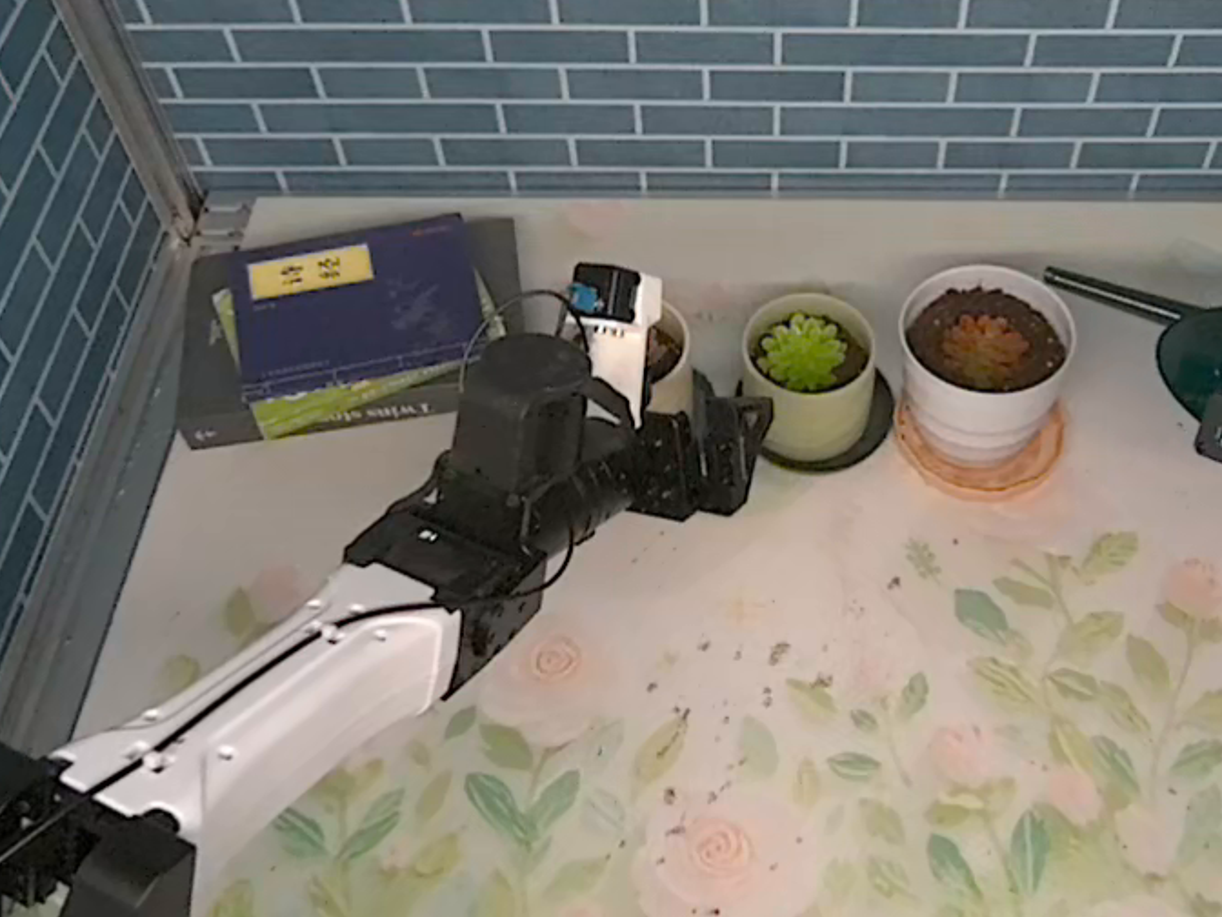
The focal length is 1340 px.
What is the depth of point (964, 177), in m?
1.26
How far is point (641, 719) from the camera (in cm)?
92.0
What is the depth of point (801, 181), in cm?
126.0
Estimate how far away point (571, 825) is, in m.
0.87
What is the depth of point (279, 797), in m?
0.52
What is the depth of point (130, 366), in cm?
117.5
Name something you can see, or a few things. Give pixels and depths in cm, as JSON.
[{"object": "dark blue Chinese book", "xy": [320, 312], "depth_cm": 105.0}, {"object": "bright green succulent", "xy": [804, 350], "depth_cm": 100.7}]
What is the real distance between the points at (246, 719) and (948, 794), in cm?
52.5
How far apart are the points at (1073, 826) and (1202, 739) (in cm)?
11.5
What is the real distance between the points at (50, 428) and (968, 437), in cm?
72.3
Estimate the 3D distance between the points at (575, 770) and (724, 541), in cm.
19.9
